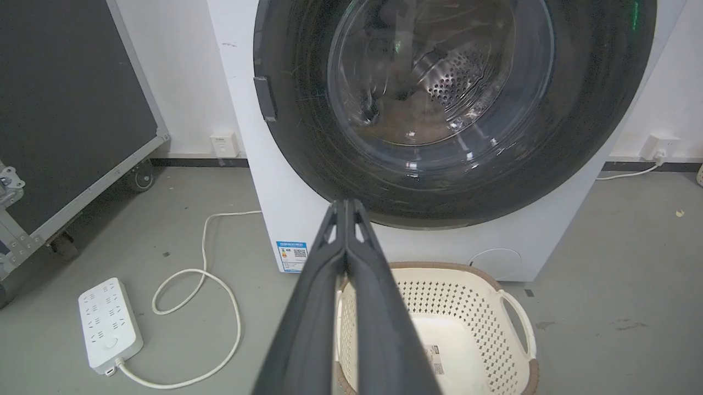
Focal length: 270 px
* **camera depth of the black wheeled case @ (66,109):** 700 millimeters
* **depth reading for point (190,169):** 1187 millimeters
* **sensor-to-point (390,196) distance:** 461 millimeters
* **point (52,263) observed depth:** 772 millimeters
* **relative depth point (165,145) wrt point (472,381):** 665 millimeters
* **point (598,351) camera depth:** 522 millimeters
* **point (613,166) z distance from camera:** 993 millimeters
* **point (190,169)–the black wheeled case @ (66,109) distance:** 509 millimeters
